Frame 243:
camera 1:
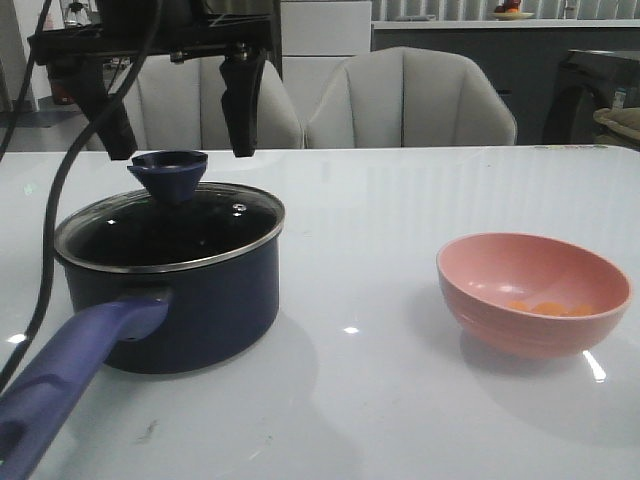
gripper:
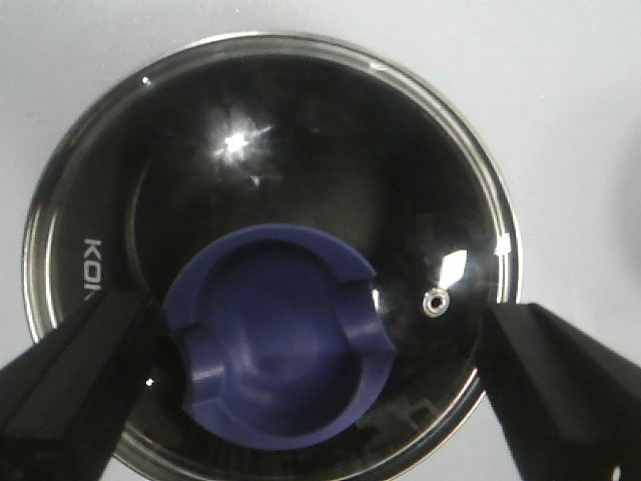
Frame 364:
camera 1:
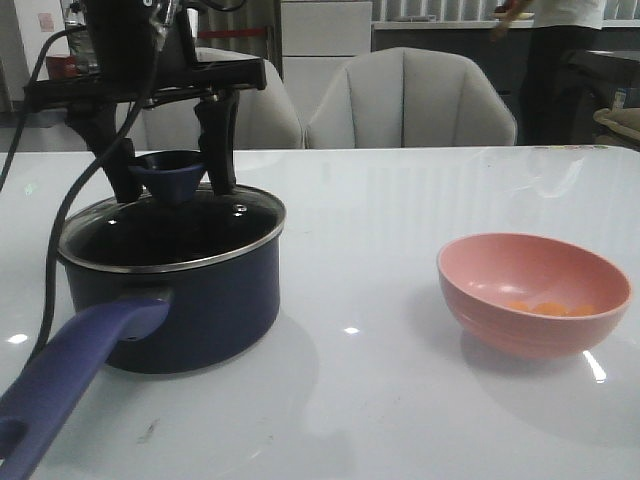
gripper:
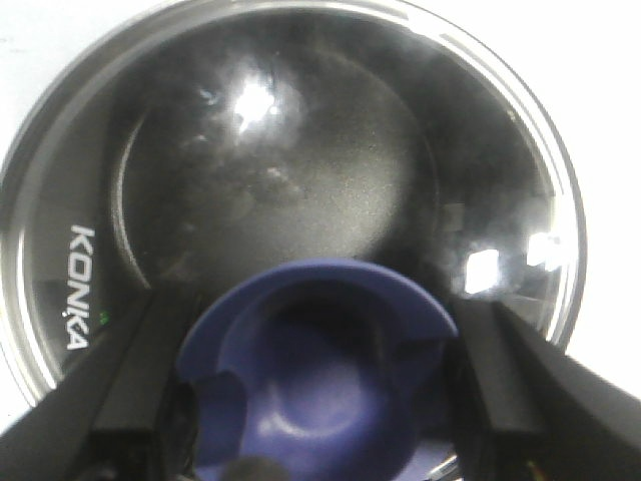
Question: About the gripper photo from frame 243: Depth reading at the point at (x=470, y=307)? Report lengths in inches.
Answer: 7.3 inches

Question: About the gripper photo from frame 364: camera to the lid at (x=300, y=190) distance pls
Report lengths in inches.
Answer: 8.5 inches

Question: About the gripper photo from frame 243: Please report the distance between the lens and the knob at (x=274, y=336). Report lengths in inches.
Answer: 5.1 inches

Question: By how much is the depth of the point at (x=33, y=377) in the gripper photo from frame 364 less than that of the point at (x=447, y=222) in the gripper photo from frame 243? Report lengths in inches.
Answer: 2.3 inches

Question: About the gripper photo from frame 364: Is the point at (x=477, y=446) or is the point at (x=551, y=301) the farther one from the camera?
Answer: The point at (x=551, y=301)

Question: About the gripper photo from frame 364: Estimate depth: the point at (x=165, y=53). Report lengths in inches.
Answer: 6.8 inches

